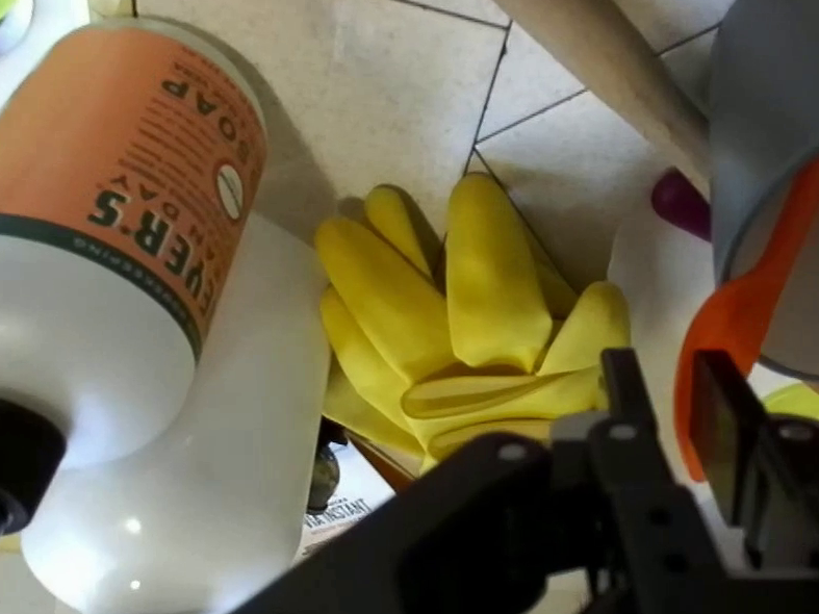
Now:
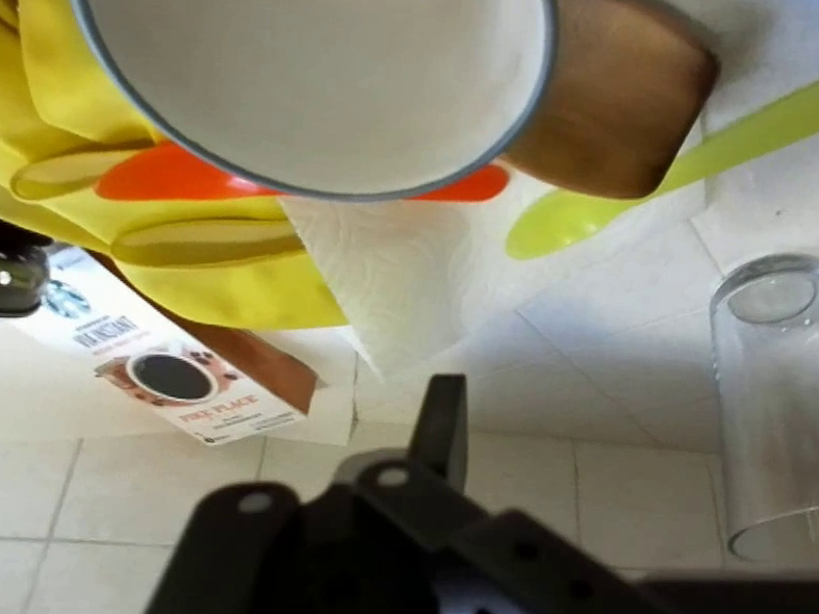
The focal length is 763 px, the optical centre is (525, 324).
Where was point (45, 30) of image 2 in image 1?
[471, 285]
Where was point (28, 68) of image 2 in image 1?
[451, 314]
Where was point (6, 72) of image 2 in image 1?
[419, 313]
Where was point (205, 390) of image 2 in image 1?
hidden
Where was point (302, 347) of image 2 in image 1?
hidden
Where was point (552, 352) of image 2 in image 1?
hidden
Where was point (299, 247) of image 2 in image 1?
hidden
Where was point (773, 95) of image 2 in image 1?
out of view
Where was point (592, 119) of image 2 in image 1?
out of view
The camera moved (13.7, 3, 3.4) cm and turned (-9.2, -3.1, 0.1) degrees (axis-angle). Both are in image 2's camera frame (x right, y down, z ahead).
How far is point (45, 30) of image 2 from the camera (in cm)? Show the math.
In image 1: (471, 285)
Lens distortion: small
Without the rotation = (471, 285) rotated by (9.2, 3.1, -0.1) degrees = (512, 160)
Parallax in x = 512 - 45 = 467 px
Pixels from centre = 512 - 525 = -13 px
Depth = (focal length × move right - pixels from centre × move ahead) / parallax = (763 × 13.7 - (-13) × 3.4) / 467 = (10453.1 - (-44.2)) / 467 = 10497.3 / 467 = 22.5 cm
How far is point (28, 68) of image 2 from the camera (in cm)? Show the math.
In image 1: (451, 314)
Lens distortion: small
Without the rotation = (451, 314) rotated by (9.2, 3.1, -0.1) degrees = (492, 190)
Parallax in x = 492 - 28 = 464 px
Pixels from centre = 492 - 525 = -33 px
Depth = (focal length × move right - pixels from centre × move ahead) / parallax = (763 × 13.7 - (-33) × 3.4) / 464 = (10453.1 - (-112.2)) / 464 = 10565.3 / 464 = 22.8 cm
